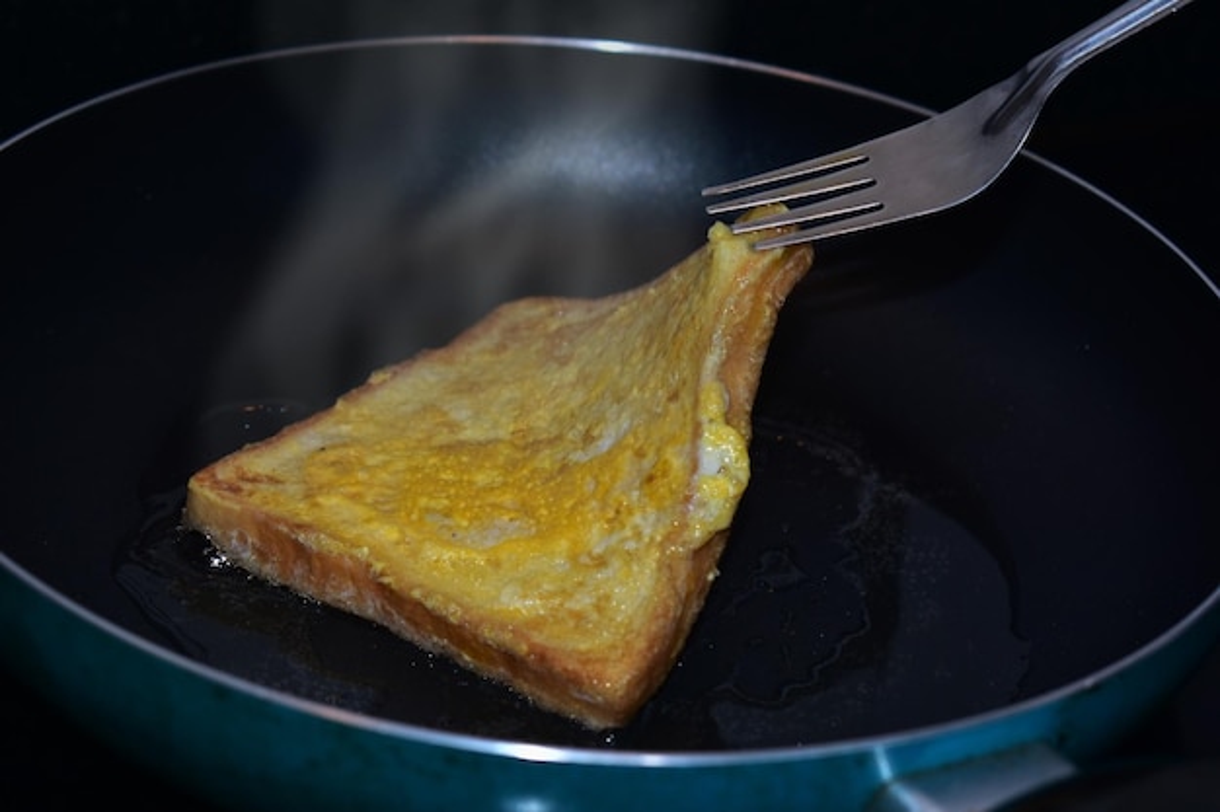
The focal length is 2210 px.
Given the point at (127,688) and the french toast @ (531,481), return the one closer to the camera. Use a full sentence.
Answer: The point at (127,688) and the french toast @ (531,481) differ in depth, and the closer of them is the point at (127,688).
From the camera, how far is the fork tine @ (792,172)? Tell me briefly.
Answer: The fork tine @ (792,172) is at a depth of 50.4 centimeters.
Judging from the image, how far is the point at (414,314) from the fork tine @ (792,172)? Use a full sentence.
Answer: In the real scene, the point at (414,314) and the fork tine @ (792,172) are separated by 11.4 centimeters, point to point.
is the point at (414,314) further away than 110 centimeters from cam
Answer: no
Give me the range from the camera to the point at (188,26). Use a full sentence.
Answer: The camera sees the point at (188,26) at a depth of 61.9 centimeters.
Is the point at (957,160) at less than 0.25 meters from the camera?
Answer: no
